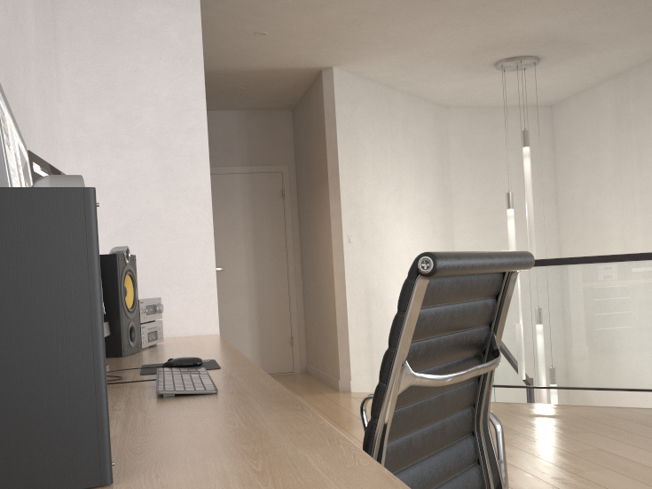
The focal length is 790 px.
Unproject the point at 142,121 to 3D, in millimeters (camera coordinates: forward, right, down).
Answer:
(3308, -767, -514)

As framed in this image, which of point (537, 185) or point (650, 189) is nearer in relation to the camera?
point (650, 189)

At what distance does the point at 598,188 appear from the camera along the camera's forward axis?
7.88 metres

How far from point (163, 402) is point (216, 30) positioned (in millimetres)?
4421

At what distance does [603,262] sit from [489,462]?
3914 mm

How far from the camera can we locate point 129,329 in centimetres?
257

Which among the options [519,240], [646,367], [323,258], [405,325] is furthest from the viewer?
[519,240]

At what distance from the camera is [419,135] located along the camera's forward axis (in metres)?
7.88

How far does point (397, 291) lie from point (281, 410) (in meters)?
6.04

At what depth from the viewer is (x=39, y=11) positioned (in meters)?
2.84

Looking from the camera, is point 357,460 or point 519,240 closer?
point 357,460

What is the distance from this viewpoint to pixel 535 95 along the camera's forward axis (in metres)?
8.16

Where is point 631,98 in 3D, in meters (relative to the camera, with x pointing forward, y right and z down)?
(7.30, 2.80, -1.34)

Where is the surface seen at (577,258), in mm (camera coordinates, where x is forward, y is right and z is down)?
(5294, 1693, 97)

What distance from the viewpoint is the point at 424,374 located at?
1249 mm

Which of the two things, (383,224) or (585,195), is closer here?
(383,224)

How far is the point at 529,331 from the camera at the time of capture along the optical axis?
5.49m

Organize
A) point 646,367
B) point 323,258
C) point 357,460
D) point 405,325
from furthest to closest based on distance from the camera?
1. point 323,258
2. point 646,367
3. point 405,325
4. point 357,460

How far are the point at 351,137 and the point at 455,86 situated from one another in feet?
4.60

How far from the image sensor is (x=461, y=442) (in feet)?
5.08

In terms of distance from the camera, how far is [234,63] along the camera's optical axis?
20.7 feet

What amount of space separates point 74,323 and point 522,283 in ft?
16.3

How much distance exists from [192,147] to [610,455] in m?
2.50
